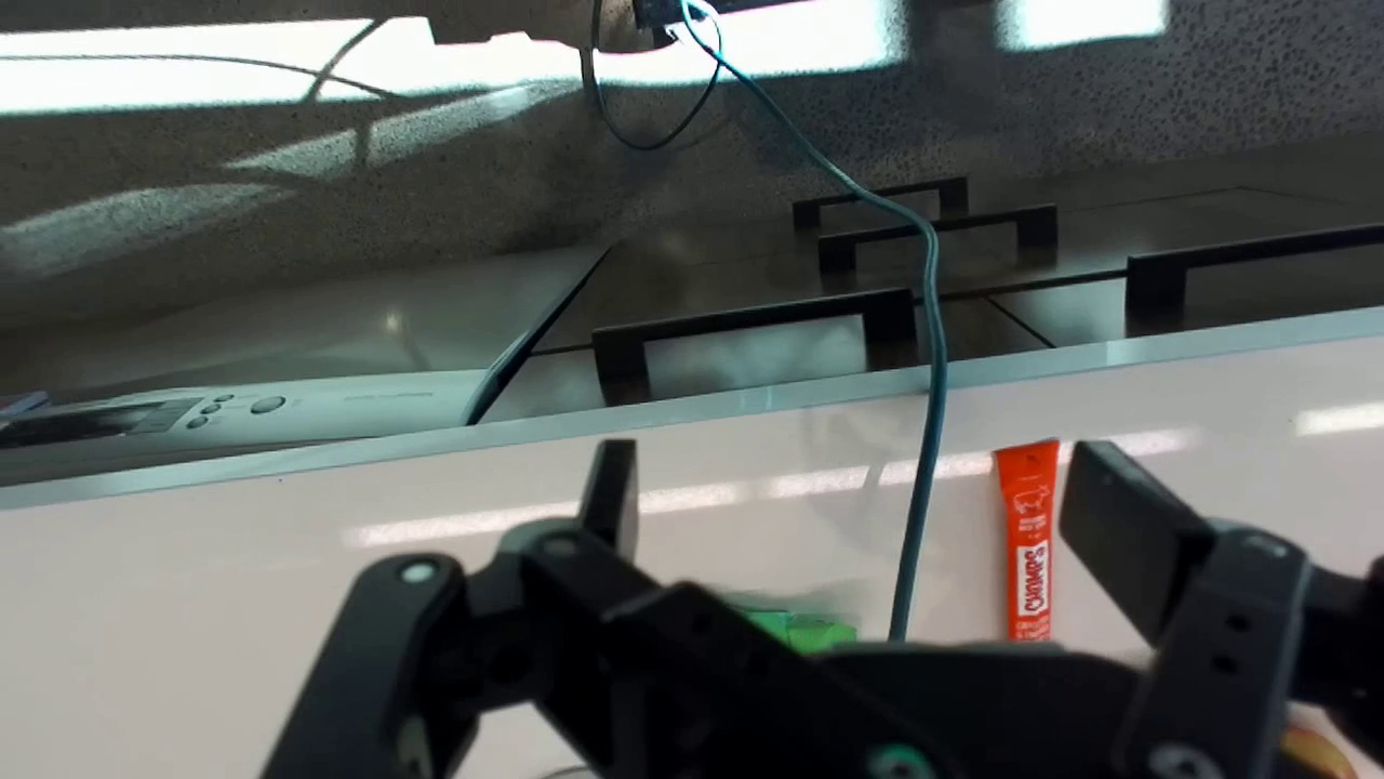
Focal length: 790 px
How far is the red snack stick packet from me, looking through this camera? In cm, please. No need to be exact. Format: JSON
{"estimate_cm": 43}
